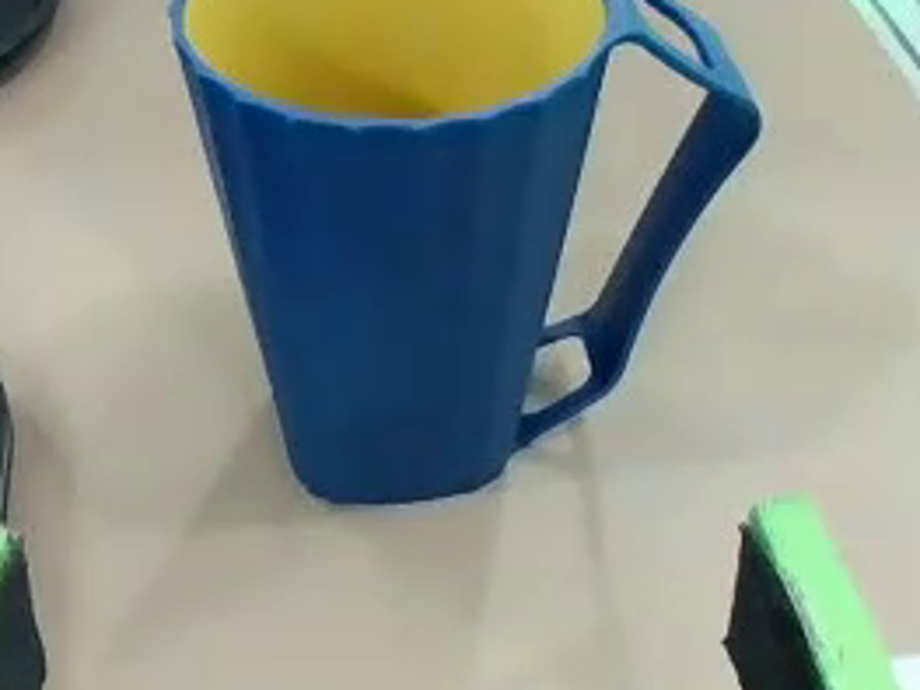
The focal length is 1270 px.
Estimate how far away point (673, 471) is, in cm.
28.2
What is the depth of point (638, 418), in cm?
29.3
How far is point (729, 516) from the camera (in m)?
0.271
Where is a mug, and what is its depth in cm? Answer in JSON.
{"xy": [428, 208], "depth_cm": 20.6}
